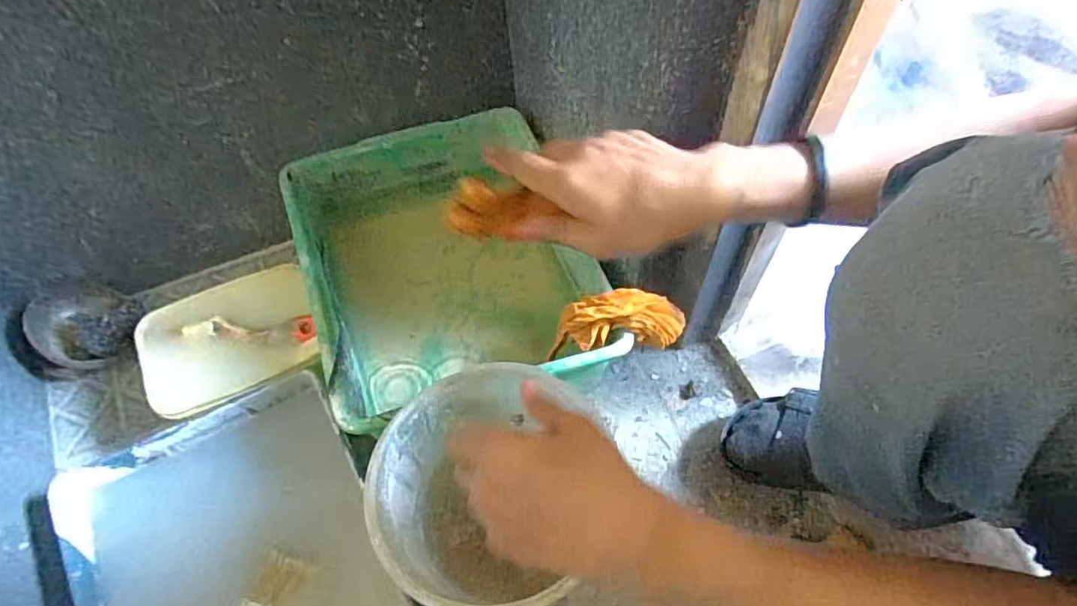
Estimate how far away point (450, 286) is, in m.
0.634
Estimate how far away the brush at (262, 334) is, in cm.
64.4
